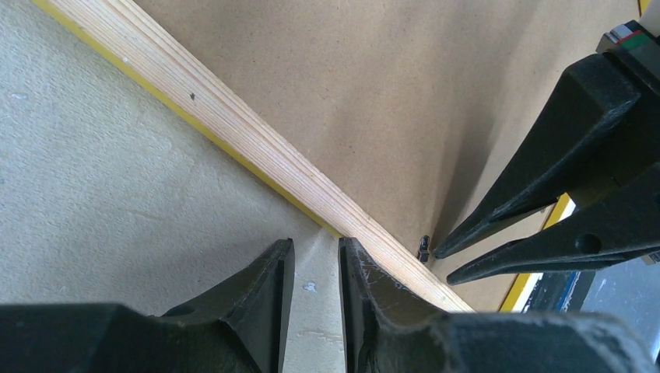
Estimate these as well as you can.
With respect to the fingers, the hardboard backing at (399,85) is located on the right.
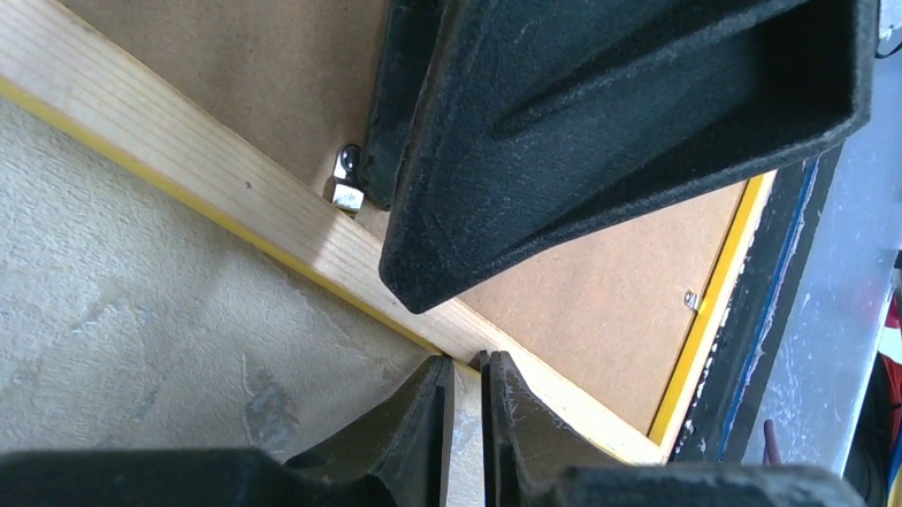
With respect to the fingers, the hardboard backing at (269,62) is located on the left.
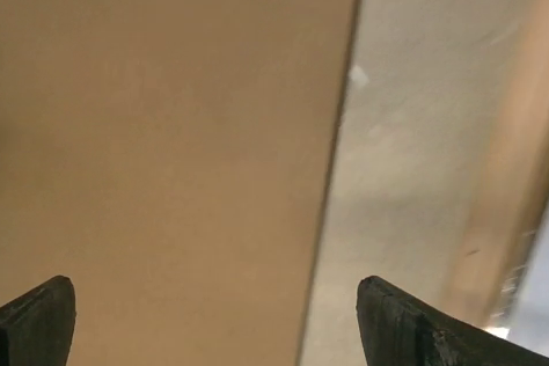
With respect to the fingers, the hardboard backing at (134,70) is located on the left.
